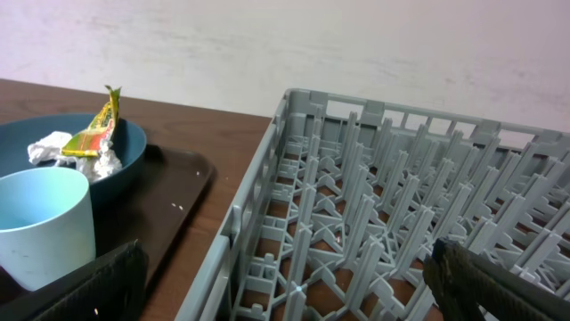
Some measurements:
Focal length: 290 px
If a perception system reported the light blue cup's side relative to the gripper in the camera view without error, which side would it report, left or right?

left

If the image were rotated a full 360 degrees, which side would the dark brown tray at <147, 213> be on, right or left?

left

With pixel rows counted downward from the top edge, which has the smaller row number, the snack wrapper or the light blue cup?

the snack wrapper

